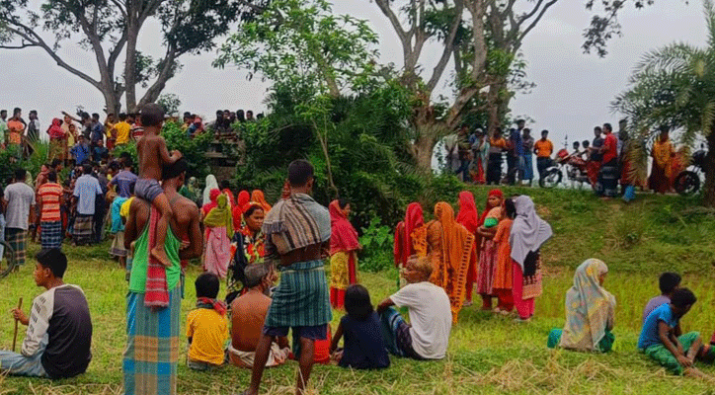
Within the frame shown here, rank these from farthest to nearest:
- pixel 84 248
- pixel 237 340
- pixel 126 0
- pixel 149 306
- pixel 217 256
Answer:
pixel 126 0, pixel 84 248, pixel 217 256, pixel 237 340, pixel 149 306

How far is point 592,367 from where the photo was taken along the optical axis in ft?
24.9

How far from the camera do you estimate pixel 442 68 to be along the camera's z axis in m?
24.8

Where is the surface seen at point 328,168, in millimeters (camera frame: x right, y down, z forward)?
(-526, -526, 17250)

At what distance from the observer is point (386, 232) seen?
16.6 metres

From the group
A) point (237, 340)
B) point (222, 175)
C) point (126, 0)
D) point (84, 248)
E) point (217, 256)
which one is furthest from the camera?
point (126, 0)

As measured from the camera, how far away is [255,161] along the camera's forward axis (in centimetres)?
1844

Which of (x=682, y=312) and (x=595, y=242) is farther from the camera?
(x=595, y=242)

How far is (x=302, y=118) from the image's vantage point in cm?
1766

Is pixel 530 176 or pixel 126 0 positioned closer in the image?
pixel 530 176

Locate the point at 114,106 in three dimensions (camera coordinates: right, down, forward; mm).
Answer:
(-7082, -2658, 27781)

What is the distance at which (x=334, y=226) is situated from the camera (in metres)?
11.2

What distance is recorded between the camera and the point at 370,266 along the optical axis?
15.6 m

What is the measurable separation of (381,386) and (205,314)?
1.39m

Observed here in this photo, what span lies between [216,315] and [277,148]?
11.4 m

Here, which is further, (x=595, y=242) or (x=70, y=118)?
(x=70, y=118)

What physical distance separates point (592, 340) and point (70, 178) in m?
12.2

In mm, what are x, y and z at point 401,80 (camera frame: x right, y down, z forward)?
(959, -2553, 20828)

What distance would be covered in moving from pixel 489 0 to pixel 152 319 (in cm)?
1743

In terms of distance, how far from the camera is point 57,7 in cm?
2752

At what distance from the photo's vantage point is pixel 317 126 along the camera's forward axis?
17.5 m

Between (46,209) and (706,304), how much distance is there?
31.5 ft

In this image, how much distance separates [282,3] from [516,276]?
8409 millimetres
